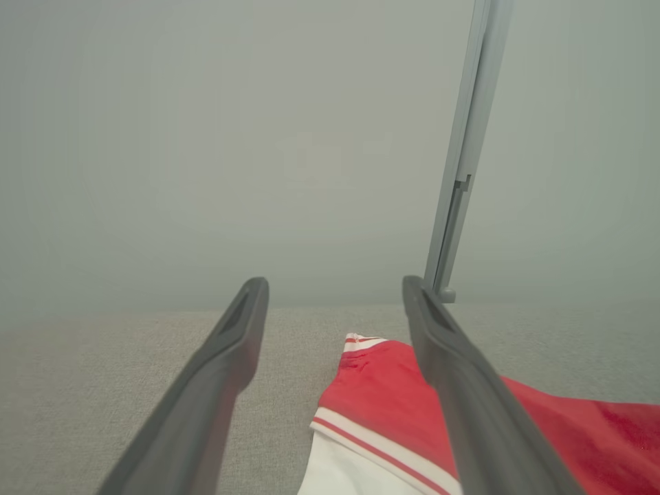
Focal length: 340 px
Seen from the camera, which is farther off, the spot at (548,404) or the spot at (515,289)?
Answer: the spot at (515,289)
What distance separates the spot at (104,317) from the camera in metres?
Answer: roughly 0.398 metres
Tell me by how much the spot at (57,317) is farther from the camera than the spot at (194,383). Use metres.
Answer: roughly 0.573 metres
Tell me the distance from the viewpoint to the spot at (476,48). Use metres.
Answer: roughly 0.606 metres
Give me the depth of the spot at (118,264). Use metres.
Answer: roughly 0.630 metres
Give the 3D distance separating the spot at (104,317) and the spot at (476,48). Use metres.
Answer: roughly 0.724 metres
